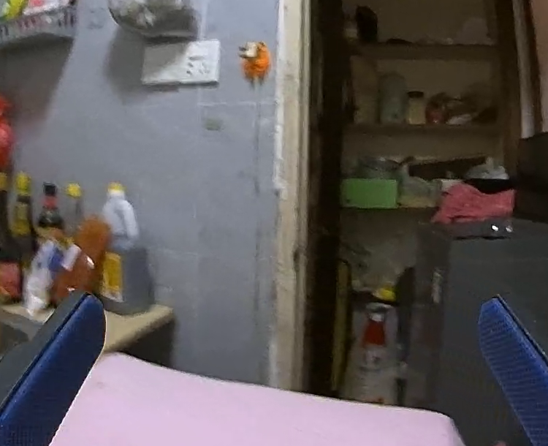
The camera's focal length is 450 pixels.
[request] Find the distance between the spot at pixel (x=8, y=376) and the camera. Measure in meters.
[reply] Roughly 0.077 m
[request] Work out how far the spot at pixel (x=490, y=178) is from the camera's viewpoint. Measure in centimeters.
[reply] Roughly 180.2 cm
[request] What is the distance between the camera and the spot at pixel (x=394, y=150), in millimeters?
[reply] Roughly 2021 mm
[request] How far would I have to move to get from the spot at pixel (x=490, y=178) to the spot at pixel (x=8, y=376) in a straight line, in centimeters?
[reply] Roughly 200.5 cm
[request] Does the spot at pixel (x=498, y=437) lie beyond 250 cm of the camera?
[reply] No
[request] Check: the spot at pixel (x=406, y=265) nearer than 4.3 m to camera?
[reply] Yes
